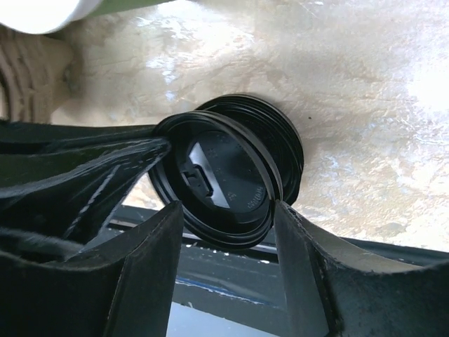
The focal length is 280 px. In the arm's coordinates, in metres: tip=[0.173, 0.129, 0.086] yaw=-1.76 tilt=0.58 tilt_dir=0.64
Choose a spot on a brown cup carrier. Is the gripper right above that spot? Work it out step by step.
Brown cup carrier: at (35, 61)
Where the gripper would land: (244, 185)
Gap right in the image: about -0.168 m
Gap up in the image: about 0.064 m
Image right, in the arm's axes = (cos(yaw), sin(yaw)) = (cos(-1.76), sin(-1.76)) = (-0.188, -0.982)
Image up, in the arm's axes = (-sin(yaw), cos(yaw)) = (0.982, -0.188)
Move = gap right * image right + gap up * image up = -0.168 * (-0.188, -0.982) + 0.064 * (0.982, -0.188) = (0.094, 0.153) m
New position = tip + move = (0.173, 0.129) + (0.094, 0.153) = (0.267, 0.282) m
Distance to move = sqrt(0.094^2 + 0.153^2) = 0.180 m
Lined up (within 0.02 m)? 0.180 >= 0.02, so no
